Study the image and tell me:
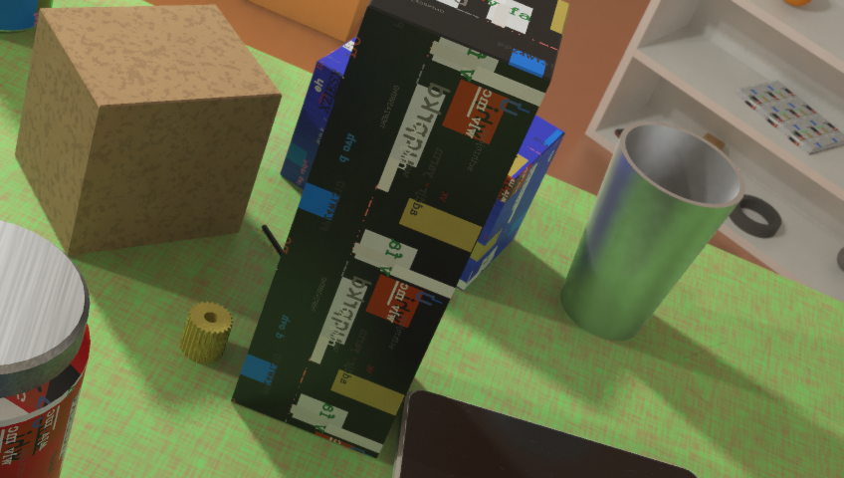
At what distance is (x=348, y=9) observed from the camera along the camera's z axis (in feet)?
8.606

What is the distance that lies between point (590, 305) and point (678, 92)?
214.5 centimetres

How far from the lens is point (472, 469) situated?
2.016ft

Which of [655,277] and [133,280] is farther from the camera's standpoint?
[655,277]

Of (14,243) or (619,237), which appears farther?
(619,237)

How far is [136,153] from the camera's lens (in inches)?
24.52

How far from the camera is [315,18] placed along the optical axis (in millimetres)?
2652

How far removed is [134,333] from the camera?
0.622 metres

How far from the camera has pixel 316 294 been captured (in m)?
0.562

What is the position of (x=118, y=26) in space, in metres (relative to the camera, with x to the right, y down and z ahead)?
(-0.147, -0.103, 0.644)

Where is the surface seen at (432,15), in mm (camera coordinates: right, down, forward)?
(4, -83, 490)

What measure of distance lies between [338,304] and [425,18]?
13.8 cm

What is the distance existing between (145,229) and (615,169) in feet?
0.792

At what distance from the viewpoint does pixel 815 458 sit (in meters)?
0.715

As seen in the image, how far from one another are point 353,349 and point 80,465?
12.5 centimetres

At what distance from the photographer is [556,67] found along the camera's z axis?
288.5 centimetres

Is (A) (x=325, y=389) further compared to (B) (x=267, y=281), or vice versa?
(B) (x=267, y=281)
